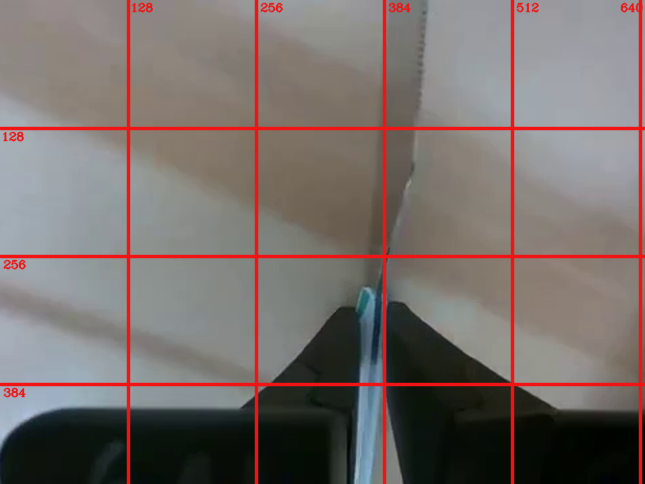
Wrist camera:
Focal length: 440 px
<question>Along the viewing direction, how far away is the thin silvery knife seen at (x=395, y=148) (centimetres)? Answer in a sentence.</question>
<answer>It's roughly 10cm from the lens.</answer>
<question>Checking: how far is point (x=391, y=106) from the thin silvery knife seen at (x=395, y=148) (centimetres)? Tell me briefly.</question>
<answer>Around 1cm, point to point.</answer>
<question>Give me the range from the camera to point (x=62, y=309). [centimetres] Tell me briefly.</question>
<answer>Somewhere near 10cm.</answer>
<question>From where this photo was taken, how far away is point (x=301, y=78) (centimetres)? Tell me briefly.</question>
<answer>Roughly 9cm from the viewpoint.</answer>
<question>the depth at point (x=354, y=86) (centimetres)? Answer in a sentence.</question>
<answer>I'd estimate 9cm.</answer>
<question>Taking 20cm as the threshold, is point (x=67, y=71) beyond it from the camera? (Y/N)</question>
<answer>N</answer>
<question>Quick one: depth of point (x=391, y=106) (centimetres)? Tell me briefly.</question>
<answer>About 10cm.</answer>
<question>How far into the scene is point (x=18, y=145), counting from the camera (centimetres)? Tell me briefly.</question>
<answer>8cm from the camera.</answer>
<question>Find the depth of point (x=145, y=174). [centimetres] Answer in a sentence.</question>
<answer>The depth is 9cm.</answer>
